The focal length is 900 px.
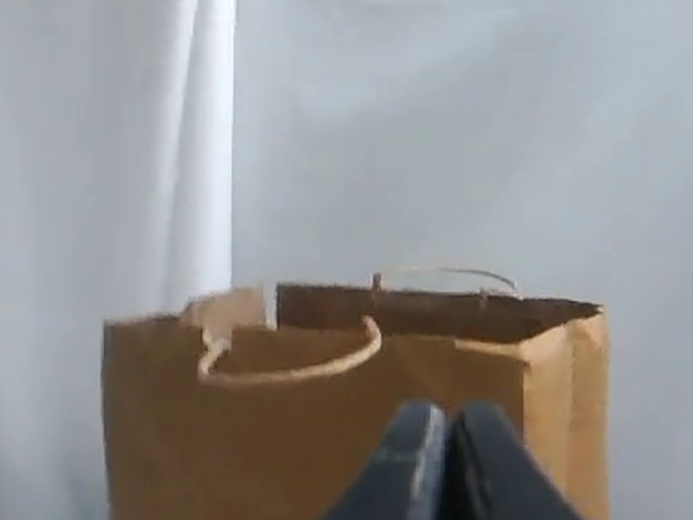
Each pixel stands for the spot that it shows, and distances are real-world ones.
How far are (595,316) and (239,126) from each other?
1.828 ft

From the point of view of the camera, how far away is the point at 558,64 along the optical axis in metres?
0.78

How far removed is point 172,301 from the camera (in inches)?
36.25

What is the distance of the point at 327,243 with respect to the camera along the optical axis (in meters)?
0.90

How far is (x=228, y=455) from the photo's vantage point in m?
0.41

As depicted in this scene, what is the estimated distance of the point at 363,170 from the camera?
2.854 feet

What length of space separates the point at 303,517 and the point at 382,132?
1.697ft

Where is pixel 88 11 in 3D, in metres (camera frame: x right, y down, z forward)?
(-0.251, -0.244, 0.920)

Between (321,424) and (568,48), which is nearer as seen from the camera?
(321,424)

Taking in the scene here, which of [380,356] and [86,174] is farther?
[86,174]

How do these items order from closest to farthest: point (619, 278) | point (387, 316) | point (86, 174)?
point (387, 316), point (619, 278), point (86, 174)

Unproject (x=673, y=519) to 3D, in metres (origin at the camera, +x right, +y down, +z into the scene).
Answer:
(0.282, 0.224, 0.757)

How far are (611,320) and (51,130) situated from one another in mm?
588

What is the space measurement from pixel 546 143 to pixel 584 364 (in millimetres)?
407

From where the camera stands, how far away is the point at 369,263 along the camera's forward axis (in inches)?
34.60

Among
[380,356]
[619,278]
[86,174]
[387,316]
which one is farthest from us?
[86,174]

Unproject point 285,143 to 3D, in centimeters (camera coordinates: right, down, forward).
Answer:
(-6.0, -11.5, 89.9)

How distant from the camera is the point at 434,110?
0.83 m

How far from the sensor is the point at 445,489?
0.10m

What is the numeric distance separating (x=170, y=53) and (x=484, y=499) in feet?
2.81

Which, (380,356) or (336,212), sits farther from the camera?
(336,212)

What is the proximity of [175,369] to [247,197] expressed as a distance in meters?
0.52

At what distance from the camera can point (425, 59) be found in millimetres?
834
